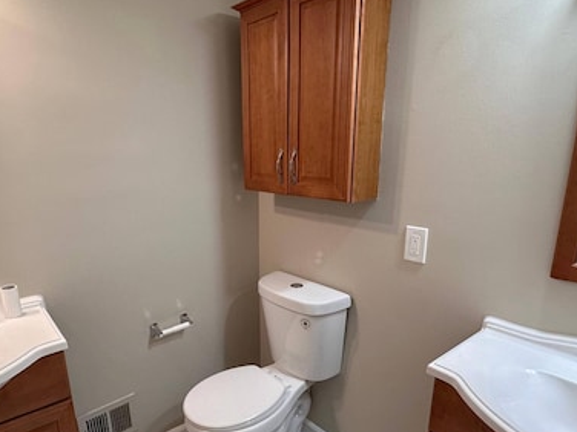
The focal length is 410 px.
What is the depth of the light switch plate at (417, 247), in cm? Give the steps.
Opposite edges: (418, 226), (414, 263)
Physical span ≈ 12.9 cm
Span in pixels = √((418 − 414)² + (263 − 226)²) = 37 px
Distance from the camera = focal length × physical span / span in pixels = 410 × 12.9 / 37 = 142.9 cm
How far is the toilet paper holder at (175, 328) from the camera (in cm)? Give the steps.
Opposite edges: (149, 334), (192, 319)
Physical span ≈ 20.9 cm
Span in pixels = √((192 − 149)² + (334 − 319)²) = 46 px
Distance from the camera = focal length × physical span / span in pixels = 410 × 20.9 / 46 = 186.3 cm
